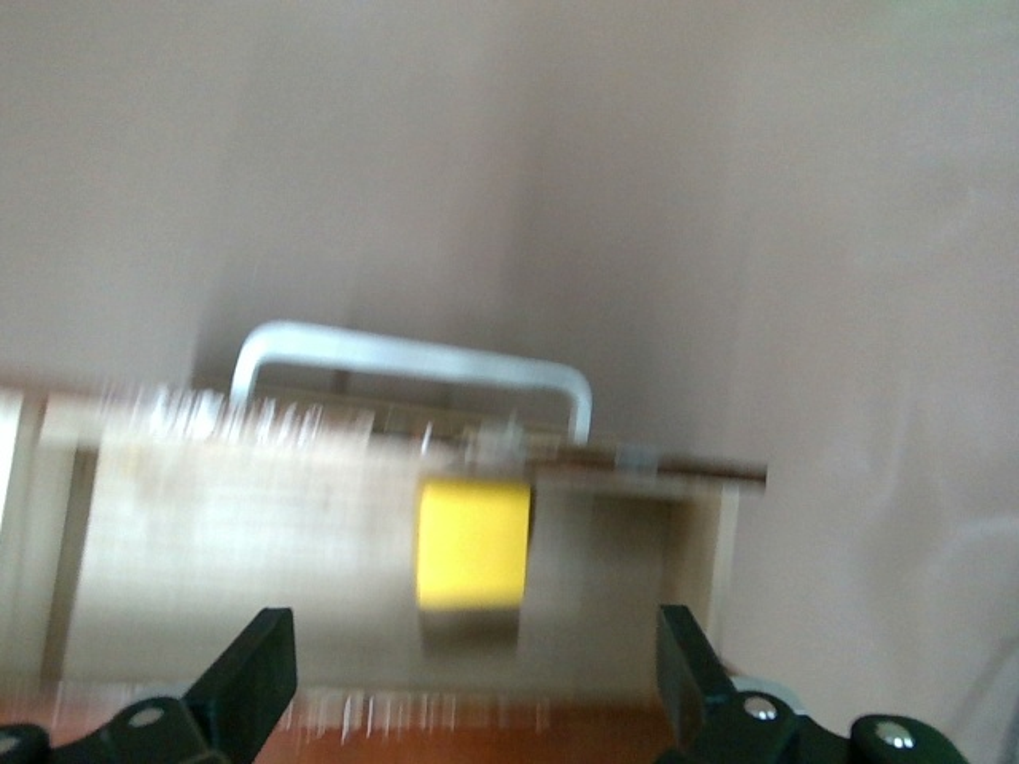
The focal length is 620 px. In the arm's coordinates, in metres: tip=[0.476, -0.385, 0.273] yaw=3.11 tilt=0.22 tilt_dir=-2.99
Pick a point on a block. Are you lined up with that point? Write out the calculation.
Block: pixel (470, 545)
Where the gripper would land: (434, 508)
Error right in the image ≈ 0.017 m
Error up in the image ≈ -0.019 m
Image right, in the arm's axes = (cos(yaw), sin(yaw)) = (cos(3.11), sin(3.11)) = (-1.000, 0.032)
Image up, in the arm's axes = (-sin(yaw), cos(yaw)) = (-0.032, -1.000)
Move = error right × image right + error up × image up = 0.017 × (-1.000, 0.032) + (-0.019) × (-0.032, -1.000) = (-0.016, 0.020) m
Goal = tip + move = (0.476, -0.385) + (-0.016, 0.020) = (0.460, -0.365) m
Length of the move = √((-0.016)² + 0.020²) = 0.026 m
Lined up (within 0.02 m)? 0.026 ≥ 0.02, so no
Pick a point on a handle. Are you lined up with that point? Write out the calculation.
Handle: pixel (416, 357)
Where the gripper would land: (434, 508)
Error right in the image ≈ 0.002 m
Error up in the image ≈ 0.073 m
Image right, in the arm's axes = (cos(yaw), sin(yaw)) = (cos(3.11), sin(3.11)) = (-1.000, 0.032)
Image up, in the arm's axes = (-sin(yaw), cos(yaw)) = (-0.032, -1.000)
Move = error right × image right + error up × image up = 0.002 × (-1.000, 0.032) + 0.073 × (-0.032, -1.000) = (-0.004, -0.073) m
Goal = tip + move = (0.476, -0.385) + (-0.004, -0.073) = (0.472, -0.458) m
Length of the move = √((-0.004)² + (-0.073)²) = 0.073 m
Lined up (within 0.02 m)? 0.073 ≥ 0.02, so no
